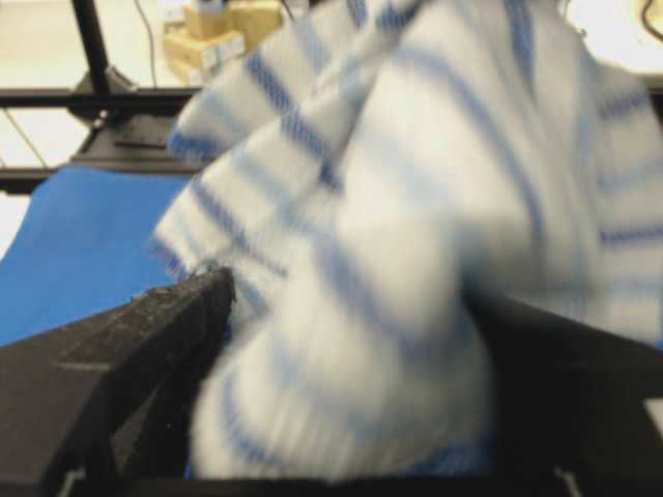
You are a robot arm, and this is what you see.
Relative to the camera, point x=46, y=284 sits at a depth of 57cm.
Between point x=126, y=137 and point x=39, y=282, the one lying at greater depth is point x=126, y=137.
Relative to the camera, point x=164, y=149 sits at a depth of 78cm.
